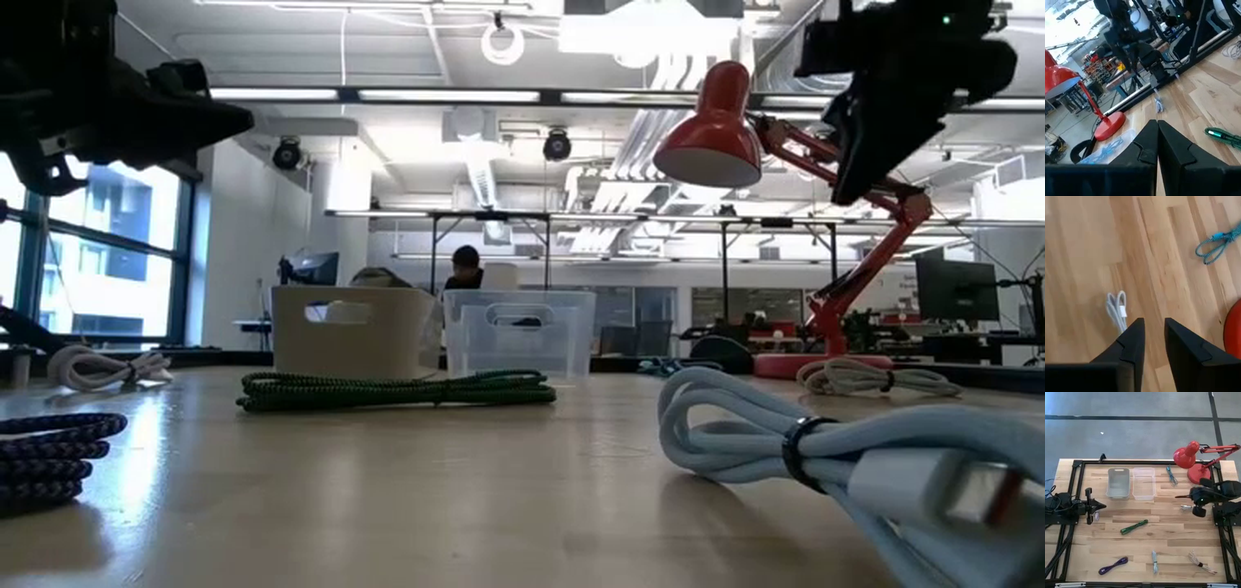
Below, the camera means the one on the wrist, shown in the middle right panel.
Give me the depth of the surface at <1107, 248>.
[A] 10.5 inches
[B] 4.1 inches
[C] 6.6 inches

A

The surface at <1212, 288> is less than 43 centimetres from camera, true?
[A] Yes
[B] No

A

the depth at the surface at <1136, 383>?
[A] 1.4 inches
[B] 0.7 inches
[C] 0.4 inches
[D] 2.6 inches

D

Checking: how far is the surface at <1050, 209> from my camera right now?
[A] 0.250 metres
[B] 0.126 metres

A

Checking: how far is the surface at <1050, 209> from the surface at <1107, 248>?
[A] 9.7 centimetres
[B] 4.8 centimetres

A

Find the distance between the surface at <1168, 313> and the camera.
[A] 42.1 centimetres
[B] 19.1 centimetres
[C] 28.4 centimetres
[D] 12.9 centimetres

C

